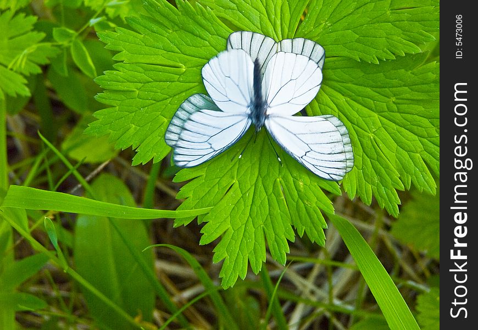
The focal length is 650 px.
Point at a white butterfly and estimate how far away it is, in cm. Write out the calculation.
Pixel: (261, 102)
Edges: (187, 99), (345, 127)
Apparent size = √((345 − 187)² + (127 − 99)²) = 160 px
Physical size ≈ 5.2 cm
Depth = focal length × physical size ÷ apparent size = 650 × 5.2 ÷ 160 = 21.1 cm
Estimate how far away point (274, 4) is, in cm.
21.4
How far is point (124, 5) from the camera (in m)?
0.233
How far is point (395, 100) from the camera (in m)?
0.210
